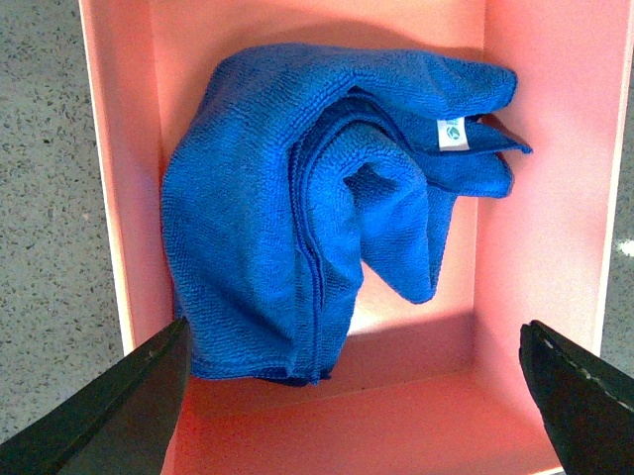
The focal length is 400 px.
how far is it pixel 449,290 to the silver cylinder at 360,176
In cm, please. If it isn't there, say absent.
absent
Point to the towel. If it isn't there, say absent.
318,207
